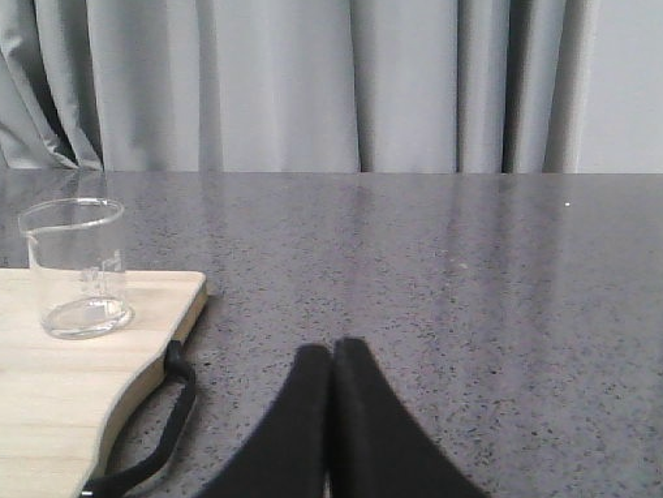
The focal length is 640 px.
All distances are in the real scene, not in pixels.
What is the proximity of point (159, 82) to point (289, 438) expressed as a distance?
694 mm

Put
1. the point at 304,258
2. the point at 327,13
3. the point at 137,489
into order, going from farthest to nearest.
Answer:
the point at 327,13
the point at 304,258
the point at 137,489

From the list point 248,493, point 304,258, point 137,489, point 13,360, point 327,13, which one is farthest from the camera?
point 327,13

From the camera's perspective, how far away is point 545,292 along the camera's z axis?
1.381 ft

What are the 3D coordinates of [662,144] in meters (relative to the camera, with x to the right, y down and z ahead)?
(0.369, -0.117, 0.708)

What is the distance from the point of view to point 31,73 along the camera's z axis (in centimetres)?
68.6

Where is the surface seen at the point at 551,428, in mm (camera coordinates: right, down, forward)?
(97, 79, 288)

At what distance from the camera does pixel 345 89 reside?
0.698m

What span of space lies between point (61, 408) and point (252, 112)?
50.2 centimetres

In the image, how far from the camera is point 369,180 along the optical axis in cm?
69.1

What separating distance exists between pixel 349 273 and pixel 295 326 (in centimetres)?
8.7

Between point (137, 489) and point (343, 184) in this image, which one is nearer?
point (137, 489)

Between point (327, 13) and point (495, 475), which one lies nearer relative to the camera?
point (495, 475)

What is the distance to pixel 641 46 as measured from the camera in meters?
0.668

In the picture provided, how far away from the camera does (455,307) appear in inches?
15.84

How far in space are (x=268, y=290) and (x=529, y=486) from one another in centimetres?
21.8

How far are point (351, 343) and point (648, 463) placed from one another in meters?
0.209

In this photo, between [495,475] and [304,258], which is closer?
[495,475]

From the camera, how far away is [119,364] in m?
0.304

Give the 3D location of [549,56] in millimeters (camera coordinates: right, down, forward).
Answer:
(233, -206, 675)

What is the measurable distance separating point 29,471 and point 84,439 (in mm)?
22

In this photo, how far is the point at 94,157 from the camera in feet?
2.394

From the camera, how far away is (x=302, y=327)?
0.375 meters
